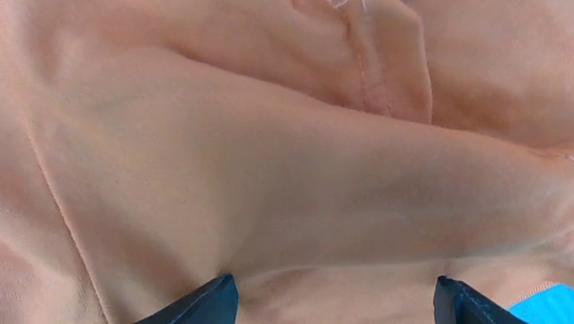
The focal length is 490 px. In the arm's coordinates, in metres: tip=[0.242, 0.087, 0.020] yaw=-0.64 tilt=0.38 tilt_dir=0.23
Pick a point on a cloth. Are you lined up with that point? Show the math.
Cloth: pixel (337, 117)
Spot straight below the gripper: (329, 280)
Error right in the picture ≈ 0.004 m
Error up in the picture ≈ 0.050 m
Picture right, in the arm's axes = (cos(yaw), sin(yaw)) = (cos(-0.64), sin(-0.64)) = (0.802, -0.597)
Picture up, in the arm's axes = (-sin(yaw), cos(yaw)) = (0.597, 0.802)
Move = error right * picture right + error up * picture up = 0.004 * (0.802, -0.597) + 0.050 * (0.597, 0.802) = (0.033, 0.038) m
Target = tip + move = (0.242, 0.087) + (0.033, 0.038) = (0.275, 0.125) m
Length of the move = sqrt(0.033^2 + 0.038^2) = 0.050 m
Lined up (within 0.02 m)? 0.050 >= 0.02, so no
